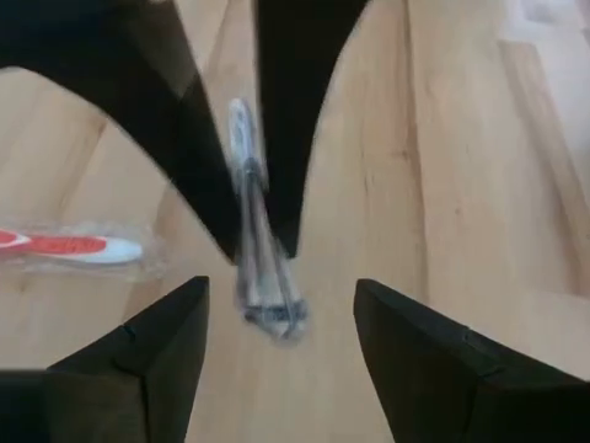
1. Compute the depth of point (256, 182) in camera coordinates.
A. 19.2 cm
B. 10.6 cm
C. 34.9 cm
B
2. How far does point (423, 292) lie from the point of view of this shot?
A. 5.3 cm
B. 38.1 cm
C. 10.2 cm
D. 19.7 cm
D
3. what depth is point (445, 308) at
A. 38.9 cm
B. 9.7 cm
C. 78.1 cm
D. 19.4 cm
D
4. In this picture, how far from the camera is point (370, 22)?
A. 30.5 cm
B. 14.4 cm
A
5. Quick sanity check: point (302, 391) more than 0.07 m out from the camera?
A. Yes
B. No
A
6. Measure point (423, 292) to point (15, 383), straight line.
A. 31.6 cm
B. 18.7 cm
B
